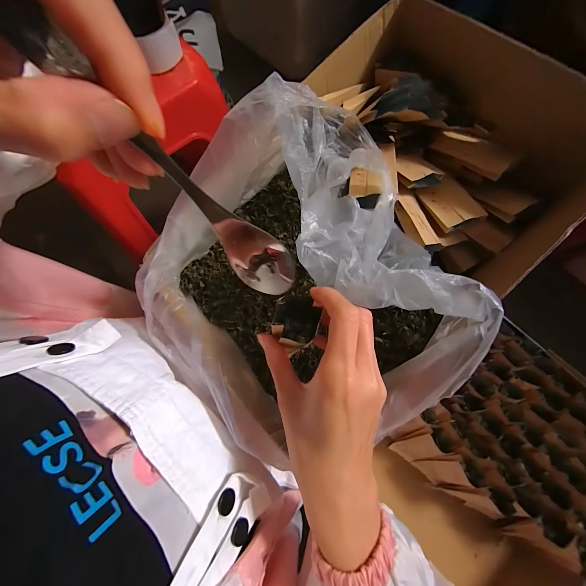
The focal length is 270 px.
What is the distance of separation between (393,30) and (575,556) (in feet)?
2.270

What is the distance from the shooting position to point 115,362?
22.2 cm

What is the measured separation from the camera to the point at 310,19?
3.796ft

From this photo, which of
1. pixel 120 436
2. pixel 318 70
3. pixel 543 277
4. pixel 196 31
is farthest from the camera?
pixel 543 277

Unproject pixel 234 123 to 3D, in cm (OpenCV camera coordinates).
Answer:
(-5.1, -14.8, 23.5)

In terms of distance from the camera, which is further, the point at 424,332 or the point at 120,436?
the point at 424,332

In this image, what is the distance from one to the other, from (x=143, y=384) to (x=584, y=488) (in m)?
0.584

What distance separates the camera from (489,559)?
0.437 meters

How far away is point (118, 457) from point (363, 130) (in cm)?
34.1

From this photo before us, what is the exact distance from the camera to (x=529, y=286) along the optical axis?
0.929m

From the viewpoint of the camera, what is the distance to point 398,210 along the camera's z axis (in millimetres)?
327

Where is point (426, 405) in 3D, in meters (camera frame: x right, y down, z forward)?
(0.103, 0.087, 0.209)

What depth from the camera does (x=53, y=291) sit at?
298mm

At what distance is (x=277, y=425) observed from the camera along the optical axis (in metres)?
0.243

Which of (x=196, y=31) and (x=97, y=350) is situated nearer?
(x=97, y=350)

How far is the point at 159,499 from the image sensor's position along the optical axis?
0.175 m

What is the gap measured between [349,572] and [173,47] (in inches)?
24.52

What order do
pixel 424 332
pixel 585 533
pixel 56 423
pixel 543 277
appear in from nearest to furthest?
pixel 56 423
pixel 424 332
pixel 585 533
pixel 543 277

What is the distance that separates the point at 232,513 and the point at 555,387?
50.7 centimetres

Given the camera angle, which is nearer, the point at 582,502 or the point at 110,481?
the point at 110,481

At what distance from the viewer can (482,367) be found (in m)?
0.436

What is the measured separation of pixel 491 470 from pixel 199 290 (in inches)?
18.81

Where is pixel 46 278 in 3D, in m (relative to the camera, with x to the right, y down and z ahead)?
(-0.267, -0.015, 0.292)
